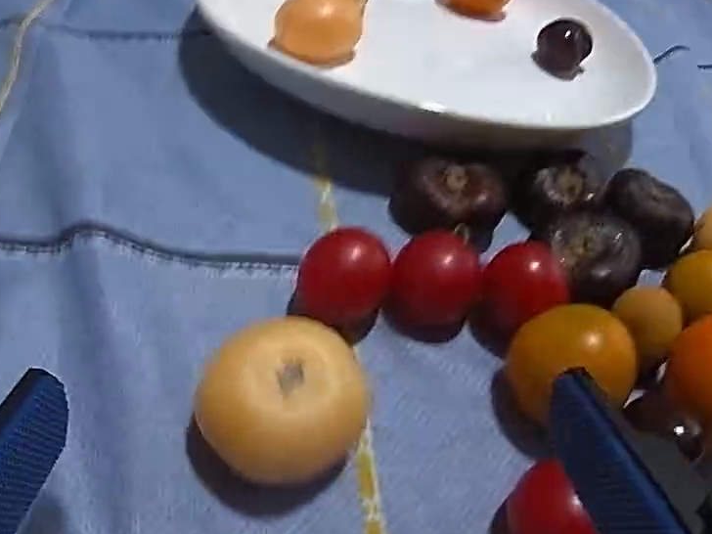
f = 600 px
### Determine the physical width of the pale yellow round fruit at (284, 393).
Best guess: 4 centimeters.

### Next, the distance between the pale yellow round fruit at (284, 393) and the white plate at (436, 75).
Just about 21 centimeters.

